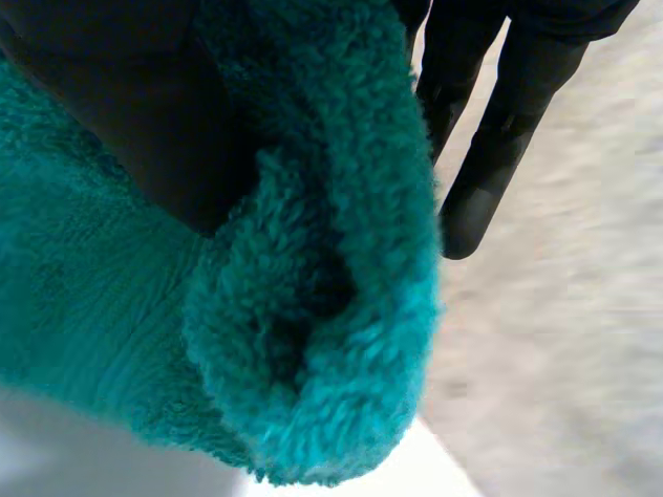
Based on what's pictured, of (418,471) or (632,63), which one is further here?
(632,63)

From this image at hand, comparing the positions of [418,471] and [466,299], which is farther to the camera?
[466,299]

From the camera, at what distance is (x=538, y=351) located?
51.7 centimetres

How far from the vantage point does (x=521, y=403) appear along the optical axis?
0.516 m

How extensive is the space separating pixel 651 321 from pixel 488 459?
256 millimetres

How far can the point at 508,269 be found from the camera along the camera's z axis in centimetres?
54.2

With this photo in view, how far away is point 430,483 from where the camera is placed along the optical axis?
423mm

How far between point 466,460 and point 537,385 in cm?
13.3

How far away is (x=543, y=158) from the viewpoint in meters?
0.544

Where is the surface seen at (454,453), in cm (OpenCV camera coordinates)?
(16.0, 26.6, 53.6)

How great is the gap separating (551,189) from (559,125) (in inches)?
3.43

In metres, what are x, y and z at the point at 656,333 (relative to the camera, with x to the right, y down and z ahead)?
(0.375, 0.099, 0.476)

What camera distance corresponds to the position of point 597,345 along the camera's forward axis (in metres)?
0.495

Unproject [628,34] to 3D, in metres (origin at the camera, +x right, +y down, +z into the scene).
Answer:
(0.382, -0.276, 0.527)

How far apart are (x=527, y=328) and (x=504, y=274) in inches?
2.91

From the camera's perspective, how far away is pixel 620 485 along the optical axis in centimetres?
47.0

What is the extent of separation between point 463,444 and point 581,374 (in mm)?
170

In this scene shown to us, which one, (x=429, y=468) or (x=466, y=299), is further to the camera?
(x=466, y=299)

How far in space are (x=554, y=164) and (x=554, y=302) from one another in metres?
0.180

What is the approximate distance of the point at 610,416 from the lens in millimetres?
481

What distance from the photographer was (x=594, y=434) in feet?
1.590
